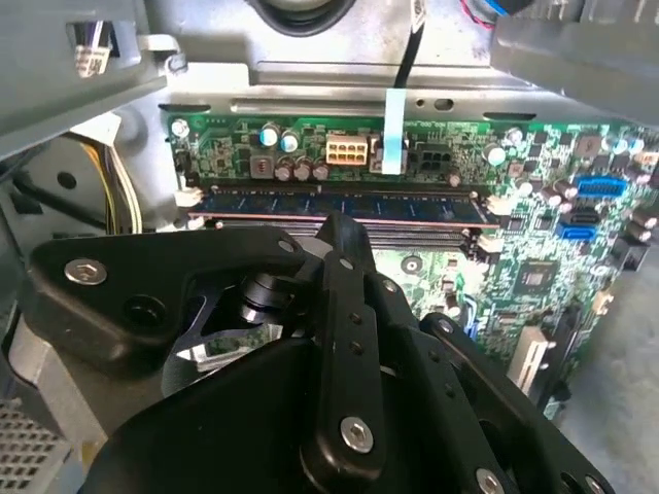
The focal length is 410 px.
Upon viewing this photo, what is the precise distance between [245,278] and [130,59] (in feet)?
0.444

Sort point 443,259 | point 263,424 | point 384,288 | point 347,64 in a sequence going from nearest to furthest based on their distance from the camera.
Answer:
point 263,424
point 384,288
point 347,64
point 443,259

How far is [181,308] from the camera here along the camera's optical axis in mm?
73

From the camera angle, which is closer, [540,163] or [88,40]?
[88,40]

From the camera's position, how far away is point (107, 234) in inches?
8.85

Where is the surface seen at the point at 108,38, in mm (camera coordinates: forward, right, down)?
(171, -94, -89)

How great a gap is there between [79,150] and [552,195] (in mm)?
239

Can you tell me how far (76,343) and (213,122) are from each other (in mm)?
148

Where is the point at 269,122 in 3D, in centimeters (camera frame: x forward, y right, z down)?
(18.9, -2.8, -5.7)

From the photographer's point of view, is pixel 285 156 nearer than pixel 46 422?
No

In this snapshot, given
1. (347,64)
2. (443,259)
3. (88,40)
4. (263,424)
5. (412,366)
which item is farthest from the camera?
(443,259)

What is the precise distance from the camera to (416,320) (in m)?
0.114

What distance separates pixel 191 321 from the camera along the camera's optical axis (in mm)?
91

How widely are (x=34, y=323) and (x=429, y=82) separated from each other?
183mm

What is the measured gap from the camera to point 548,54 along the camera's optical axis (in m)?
0.133

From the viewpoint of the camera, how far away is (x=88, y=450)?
61mm

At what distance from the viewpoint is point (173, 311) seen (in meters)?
0.072

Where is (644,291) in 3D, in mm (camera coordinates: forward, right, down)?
(215, 169, 24)

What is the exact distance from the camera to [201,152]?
199 mm

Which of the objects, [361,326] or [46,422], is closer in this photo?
[46,422]

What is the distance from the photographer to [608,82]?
10.4 centimetres

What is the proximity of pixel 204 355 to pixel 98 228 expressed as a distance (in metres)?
0.095
